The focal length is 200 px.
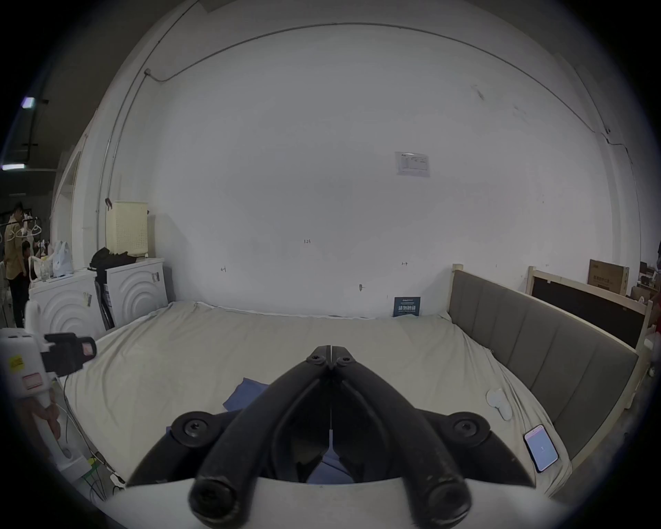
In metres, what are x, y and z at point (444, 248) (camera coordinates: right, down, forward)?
(0.738, -0.108, 1.132)

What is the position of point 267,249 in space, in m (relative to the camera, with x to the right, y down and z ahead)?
(-0.414, -0.098, 1.238)

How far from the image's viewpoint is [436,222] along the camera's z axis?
111.6 cm

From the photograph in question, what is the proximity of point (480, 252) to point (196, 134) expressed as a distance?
2.408m

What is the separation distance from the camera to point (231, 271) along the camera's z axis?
4.224ft

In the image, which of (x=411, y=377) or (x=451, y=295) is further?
(x=451, y=295)

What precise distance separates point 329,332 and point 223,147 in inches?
57.97

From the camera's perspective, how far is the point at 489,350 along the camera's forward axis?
586 mm

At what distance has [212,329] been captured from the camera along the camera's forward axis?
891 mm

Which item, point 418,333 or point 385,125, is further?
point 385,125

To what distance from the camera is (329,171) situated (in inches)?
44.51

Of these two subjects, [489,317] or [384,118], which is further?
[384,118]

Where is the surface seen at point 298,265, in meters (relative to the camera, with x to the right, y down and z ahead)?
(-0.200, 0.001, 1.231)

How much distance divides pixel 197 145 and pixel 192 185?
1.150 feet

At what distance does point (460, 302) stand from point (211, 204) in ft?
5.785

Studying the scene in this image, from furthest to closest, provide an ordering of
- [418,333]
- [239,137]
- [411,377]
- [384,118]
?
[239,137], [384,118], [418,333], [411,377]

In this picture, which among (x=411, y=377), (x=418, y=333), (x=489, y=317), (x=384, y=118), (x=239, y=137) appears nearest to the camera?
(x=411, y=377)

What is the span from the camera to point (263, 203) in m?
1.194

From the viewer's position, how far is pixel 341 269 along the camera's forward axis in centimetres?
121.1

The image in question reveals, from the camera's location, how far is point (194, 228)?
127.7 cm

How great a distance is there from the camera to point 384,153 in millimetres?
1084

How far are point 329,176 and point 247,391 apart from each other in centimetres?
117.0

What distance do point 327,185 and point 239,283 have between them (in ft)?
2.947
